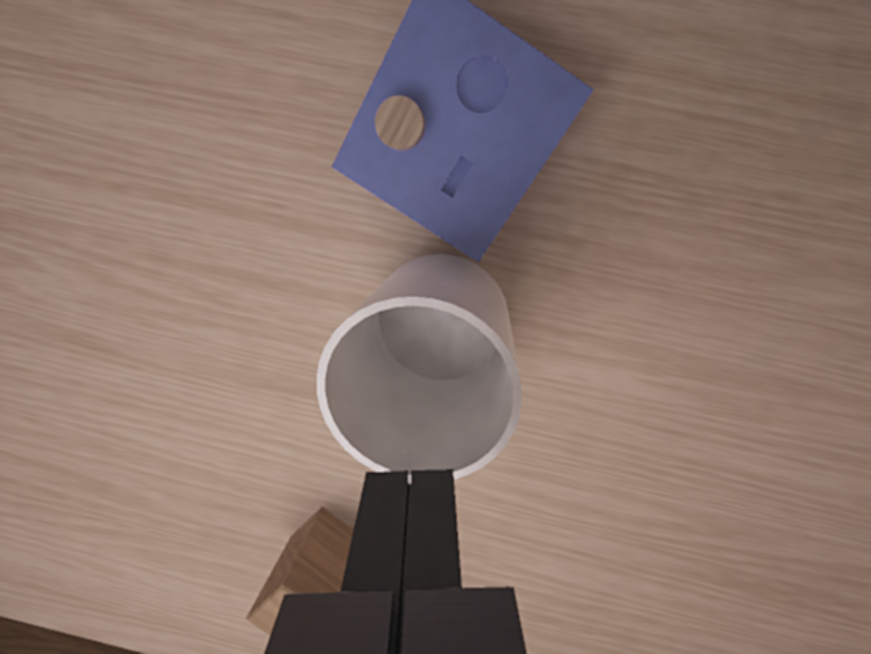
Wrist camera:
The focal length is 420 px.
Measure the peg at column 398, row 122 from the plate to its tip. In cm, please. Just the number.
0.9
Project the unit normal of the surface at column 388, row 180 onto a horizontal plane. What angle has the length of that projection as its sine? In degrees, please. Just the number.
0
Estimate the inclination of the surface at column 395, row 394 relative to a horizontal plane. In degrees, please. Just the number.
90
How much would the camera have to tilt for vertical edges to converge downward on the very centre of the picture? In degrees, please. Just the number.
20
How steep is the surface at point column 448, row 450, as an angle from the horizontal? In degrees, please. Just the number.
90
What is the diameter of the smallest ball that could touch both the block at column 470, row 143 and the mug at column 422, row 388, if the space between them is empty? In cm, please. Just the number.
0.6
